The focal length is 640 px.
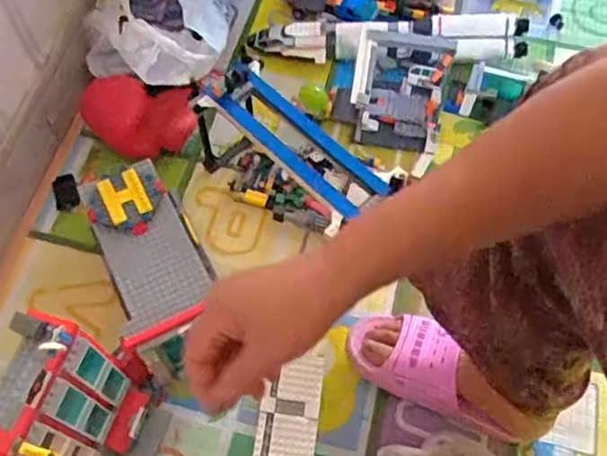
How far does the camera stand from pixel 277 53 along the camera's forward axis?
101.0 centimetres

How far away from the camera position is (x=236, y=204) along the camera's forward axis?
35.06 inches

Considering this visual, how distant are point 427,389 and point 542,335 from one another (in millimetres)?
226

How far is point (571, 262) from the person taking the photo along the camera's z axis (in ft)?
1.495

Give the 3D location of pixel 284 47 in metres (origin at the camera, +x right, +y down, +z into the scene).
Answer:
(-0.030, -0.284, 1.003)

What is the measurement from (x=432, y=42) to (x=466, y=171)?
59.7 centimetres

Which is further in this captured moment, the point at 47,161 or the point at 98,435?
the point at 47,161

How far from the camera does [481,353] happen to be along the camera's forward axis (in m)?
0.680

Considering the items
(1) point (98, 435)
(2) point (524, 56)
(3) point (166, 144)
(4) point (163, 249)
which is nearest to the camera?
(1) point (98, 435)

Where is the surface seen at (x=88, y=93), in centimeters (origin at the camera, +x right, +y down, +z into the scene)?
(-29.3, -18.3, 87.1)

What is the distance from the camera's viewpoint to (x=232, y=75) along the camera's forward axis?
0.761 metres

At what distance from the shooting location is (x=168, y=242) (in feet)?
2.440

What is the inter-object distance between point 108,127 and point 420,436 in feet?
1.879

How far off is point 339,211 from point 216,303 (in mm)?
331

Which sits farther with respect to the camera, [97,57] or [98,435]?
[97,57]

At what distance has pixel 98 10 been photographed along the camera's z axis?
0.931 meters

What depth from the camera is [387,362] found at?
2.444 feet

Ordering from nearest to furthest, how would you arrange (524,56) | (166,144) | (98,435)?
1. (98,435)
2. (166,144)
3. (524,56)

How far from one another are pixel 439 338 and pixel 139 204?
1.267 feet

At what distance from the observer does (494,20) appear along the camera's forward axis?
96.8cm

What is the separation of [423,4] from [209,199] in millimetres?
515

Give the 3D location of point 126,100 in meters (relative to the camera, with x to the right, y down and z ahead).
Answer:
(-0.239, -0.171, 0.860)
